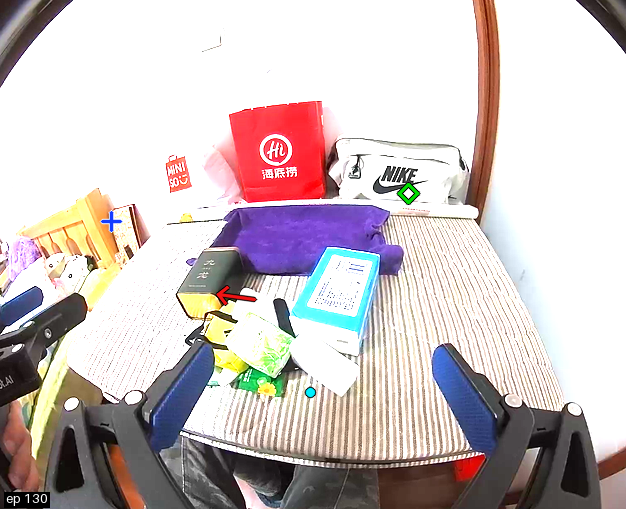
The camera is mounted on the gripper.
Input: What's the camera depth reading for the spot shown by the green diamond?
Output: around 0.603 meters
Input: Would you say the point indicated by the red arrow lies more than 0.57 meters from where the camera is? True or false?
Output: false
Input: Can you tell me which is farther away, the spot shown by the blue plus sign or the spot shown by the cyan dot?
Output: the spot shown by the blue plus sign
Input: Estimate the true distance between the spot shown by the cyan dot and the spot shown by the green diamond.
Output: around 0.515 meters
